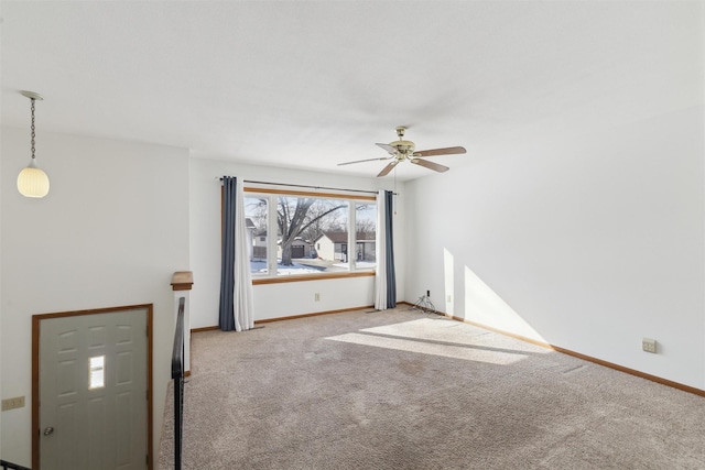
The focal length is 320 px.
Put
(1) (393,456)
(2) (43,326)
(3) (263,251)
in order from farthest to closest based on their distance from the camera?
(3) (263,251), (2) (43,326), (1) (393,456)

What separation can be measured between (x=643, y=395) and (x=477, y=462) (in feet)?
6.32

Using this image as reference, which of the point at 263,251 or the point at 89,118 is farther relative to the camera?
the point at 263,251

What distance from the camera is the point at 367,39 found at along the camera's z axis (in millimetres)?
1806

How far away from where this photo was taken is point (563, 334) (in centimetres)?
378

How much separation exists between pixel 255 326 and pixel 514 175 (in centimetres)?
436

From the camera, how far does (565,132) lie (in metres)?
3.46

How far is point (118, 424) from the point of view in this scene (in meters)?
3.54

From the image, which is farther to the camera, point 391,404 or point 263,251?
point 263,251

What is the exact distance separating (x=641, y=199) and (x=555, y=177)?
882mm

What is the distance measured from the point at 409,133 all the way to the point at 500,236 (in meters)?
2.15

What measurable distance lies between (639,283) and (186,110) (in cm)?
459

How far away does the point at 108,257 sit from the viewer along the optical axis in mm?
3570

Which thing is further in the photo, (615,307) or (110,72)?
(615,307)

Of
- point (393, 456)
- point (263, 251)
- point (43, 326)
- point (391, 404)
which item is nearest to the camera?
point (393, 456)

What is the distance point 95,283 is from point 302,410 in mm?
2746

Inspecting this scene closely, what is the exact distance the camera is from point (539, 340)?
4047mm

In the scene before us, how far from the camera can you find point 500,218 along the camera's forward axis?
14.8ft

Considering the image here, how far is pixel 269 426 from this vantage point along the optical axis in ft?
7.81

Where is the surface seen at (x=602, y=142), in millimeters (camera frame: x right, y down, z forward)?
(2661, -987, 3385)

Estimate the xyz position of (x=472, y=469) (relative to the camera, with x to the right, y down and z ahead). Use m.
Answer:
(0.73, 1.43, 1.94)

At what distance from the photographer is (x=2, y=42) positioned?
1809mm

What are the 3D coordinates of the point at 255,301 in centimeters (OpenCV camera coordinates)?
(-154, 104, 501)
